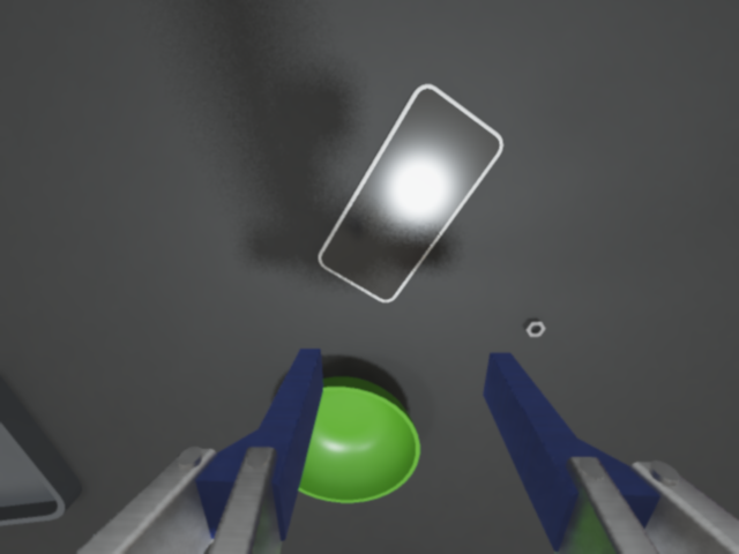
(1) Does the extended centerline of the gripper come within 3.4 centimeters of the phone?
[a] No
[b] Yes
Solution: [a]
(2) From the wrist camera view, how far is the nut from the fingertips?
[a] 18.4 centimeters
[b] 12.8 centimeters
Solution: [a]
(3) Could you tell me how far to the left or right the bowl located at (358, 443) is from the fingers?
[a] left by 2.7 centimeters
[b] right by 2.7 centimeters
Solution: [a]
(4) How far must you still advance to be level with the bowl?
[a] 12.7 centimeters
[b] 19.3 centimeters
Solution: [a]
(5) Sideways and up-down adjustment to point the claw at point (494, 549)?
[a] right by 12.9 centimeters / up by 34.9 centimeters
[b] right by 12.9 centimeters / down by 34.9 centimeters
[c] left by 12.9 centimeters / up by 34.9 centimeters
[d] left by 12.9 centimeters / down by 34.9 centimeters
Solution: [b]
